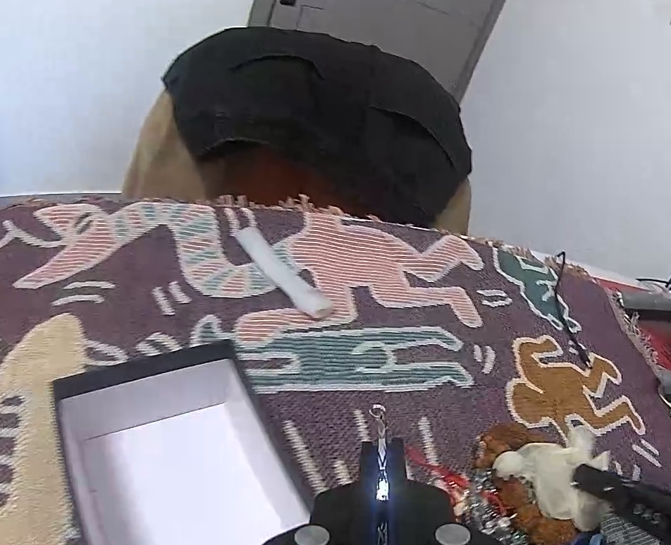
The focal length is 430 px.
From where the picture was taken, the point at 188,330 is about 30.9 cm away.
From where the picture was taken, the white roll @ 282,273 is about 37.4 cm away.
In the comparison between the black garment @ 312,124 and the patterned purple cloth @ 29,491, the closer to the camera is the patterned purple cloth.
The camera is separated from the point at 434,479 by 25.5 cm.
